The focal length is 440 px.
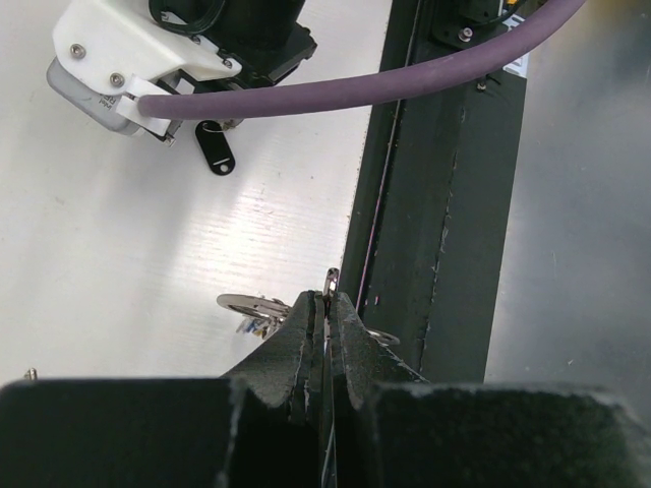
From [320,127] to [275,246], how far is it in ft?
0.38

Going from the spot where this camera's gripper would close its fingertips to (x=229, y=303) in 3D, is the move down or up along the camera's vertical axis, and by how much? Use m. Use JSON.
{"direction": "down", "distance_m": 0.028}

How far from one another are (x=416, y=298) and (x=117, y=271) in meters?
0.25

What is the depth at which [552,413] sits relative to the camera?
3.2cm

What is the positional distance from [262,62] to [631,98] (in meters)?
0.47

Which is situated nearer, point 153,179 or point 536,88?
point 153,179

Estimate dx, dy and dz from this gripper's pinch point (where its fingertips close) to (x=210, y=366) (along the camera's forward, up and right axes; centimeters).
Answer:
(19.6, -7.6, -9.1)

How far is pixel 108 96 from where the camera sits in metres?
0.19

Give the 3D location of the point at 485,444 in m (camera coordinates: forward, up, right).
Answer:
(0.030, -0.014, 0.011)

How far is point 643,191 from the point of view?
18.82 inches

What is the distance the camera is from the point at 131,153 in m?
0.35

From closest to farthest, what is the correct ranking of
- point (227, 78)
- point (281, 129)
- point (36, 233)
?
1. point (227, 78)
2. point (36, 233)
3. point (281, 129)

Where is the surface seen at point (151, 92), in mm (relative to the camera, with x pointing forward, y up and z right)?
(195, 67, -77)

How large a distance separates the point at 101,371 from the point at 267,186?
0.19 metres

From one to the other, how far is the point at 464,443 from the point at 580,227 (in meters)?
0.49

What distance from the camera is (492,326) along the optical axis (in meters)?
0.41

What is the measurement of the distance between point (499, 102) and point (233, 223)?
29.6 centimetres

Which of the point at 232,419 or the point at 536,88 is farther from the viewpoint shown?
the point at 536,88

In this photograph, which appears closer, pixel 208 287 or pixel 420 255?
pixel 208 287

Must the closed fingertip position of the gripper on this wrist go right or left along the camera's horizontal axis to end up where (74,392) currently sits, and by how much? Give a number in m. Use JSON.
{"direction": "left", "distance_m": 0.020}

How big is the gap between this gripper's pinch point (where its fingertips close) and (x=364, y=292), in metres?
0.24

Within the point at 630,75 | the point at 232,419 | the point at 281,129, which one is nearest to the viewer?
the point at 232,419

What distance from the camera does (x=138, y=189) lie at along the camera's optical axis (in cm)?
35.2

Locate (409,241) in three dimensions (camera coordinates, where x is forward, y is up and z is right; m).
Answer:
(0.402, 0.002, 0.077)

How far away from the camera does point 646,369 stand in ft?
1.46

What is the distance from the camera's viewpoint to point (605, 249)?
454 mm

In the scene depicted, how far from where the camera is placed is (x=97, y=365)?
32.7 cm
